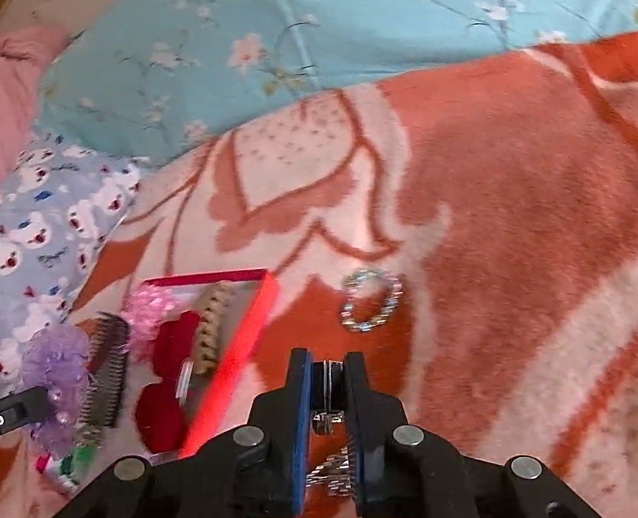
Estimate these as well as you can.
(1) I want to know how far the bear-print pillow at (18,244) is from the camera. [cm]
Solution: 49.4
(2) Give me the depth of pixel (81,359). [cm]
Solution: 20.1
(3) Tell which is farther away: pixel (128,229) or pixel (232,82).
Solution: pixel (128,229)
